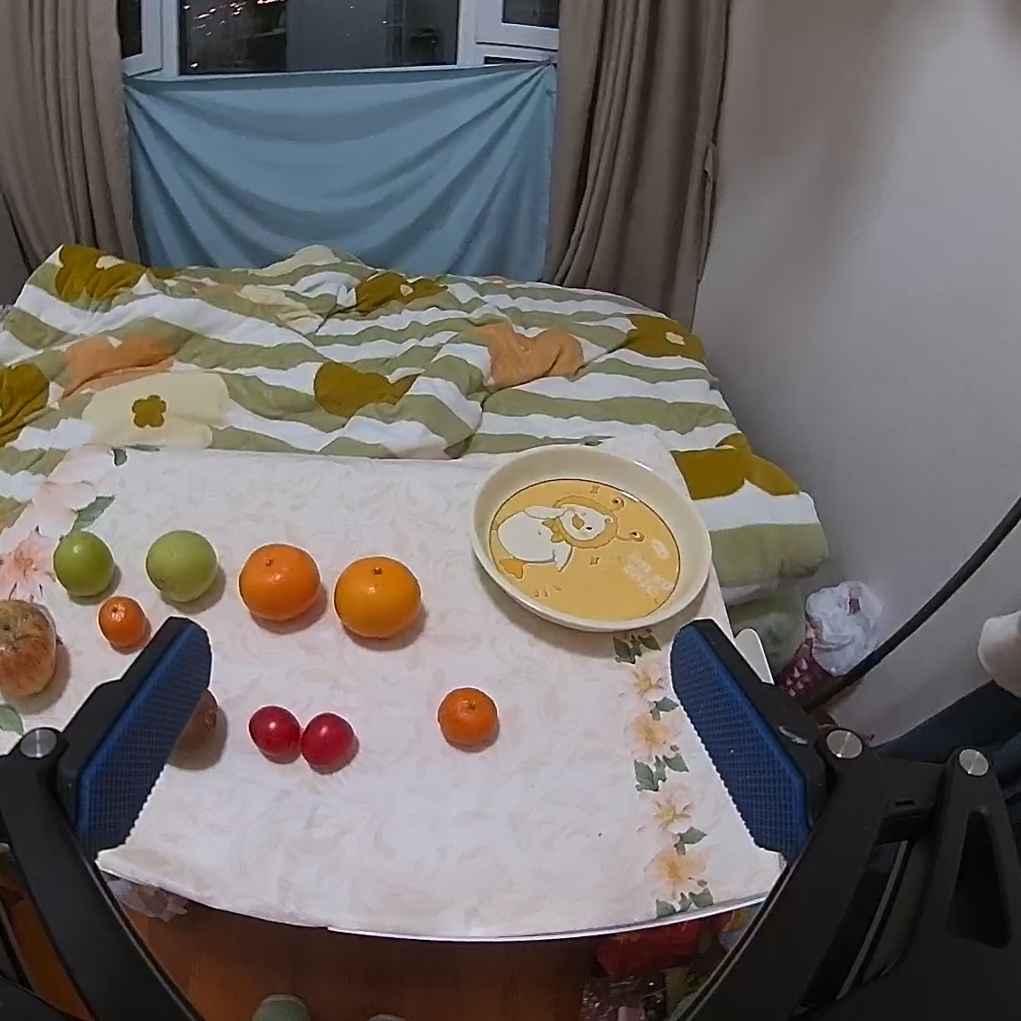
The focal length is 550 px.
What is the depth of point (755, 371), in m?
1.077
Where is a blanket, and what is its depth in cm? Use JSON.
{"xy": [403, 350], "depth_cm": 106.6}
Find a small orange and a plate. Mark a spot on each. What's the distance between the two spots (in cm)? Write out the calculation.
Small orange: pixel (374, 595), depth ≈ 35.0 cm
Plate: pixel (593, 539), depth ≈ 44.3 cm
Gap in the image plane ≈ 17.2 cm
Depth gap = 44.3 − 35.0 = 9.3 cm
Distance = √(gap in the image plane² + depth gap²) = √(17.2² + 9.3²) = 19.6 cm
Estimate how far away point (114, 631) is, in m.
0.334
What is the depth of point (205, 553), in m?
0.376
